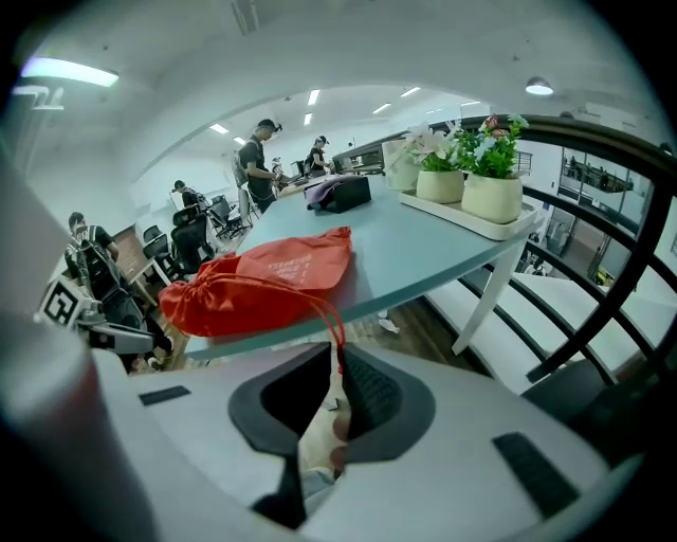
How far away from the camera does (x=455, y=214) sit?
0.257m

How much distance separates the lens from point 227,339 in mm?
169

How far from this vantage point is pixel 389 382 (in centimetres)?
6.2

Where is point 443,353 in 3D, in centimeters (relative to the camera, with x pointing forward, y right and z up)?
(68.9, 56.7, -46.0)

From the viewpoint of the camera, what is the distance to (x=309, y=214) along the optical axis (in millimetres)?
538

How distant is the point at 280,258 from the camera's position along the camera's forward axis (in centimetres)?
26.4

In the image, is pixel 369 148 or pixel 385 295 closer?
pixel 385 295

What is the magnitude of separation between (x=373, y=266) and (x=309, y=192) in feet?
1.420

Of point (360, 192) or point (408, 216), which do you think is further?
point (360, 192)

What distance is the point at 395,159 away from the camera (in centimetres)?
49.7

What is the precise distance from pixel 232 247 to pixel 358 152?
3.012 meters

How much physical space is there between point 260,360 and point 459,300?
1089 mm

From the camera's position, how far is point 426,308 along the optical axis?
93.7 cm

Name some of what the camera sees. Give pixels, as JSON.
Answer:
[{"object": "red drawstring", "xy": [330, 319]}]

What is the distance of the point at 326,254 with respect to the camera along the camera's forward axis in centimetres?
24.0

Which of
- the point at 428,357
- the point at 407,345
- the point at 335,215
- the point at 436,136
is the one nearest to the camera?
the point at 436,136

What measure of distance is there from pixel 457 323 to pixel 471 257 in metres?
0.767

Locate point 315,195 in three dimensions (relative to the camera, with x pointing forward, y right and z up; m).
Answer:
(0.454, -0.063, 0.215)
